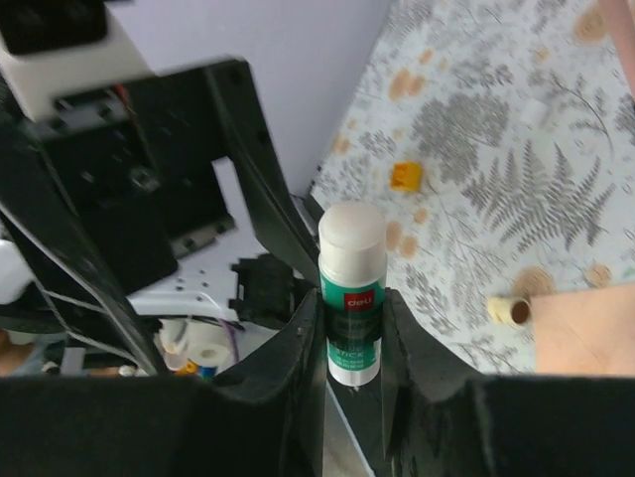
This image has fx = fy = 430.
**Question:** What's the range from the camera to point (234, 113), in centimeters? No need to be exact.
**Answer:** 22 cm.

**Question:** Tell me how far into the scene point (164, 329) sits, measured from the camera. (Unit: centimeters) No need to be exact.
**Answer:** 106 cm.

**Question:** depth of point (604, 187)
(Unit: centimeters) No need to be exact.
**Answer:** 31 cm.

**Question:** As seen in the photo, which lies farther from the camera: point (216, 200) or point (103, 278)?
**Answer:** Point (216, 200).

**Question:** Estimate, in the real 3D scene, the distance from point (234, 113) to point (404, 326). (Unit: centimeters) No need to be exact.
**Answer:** 16 cm.

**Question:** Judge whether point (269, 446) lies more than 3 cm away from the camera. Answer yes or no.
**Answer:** Yes.

